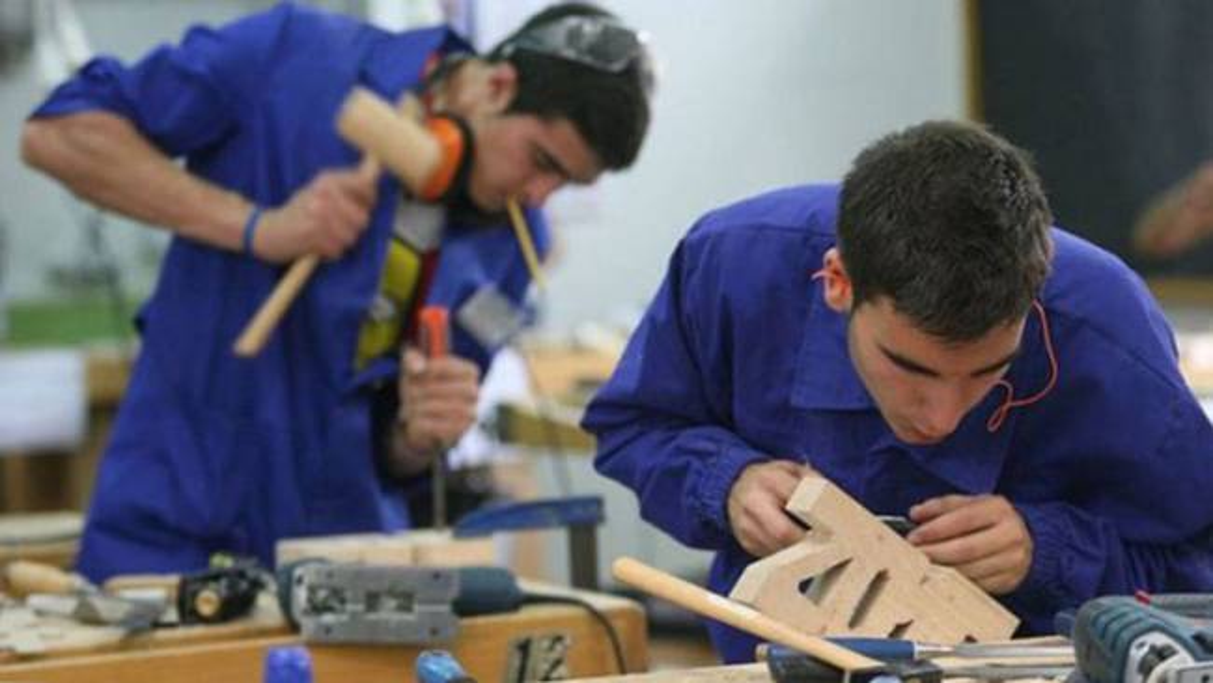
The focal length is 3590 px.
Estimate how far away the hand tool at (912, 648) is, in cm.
316.4
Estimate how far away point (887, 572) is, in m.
3.262
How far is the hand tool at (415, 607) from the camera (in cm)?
360.5
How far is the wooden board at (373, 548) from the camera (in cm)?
390.5
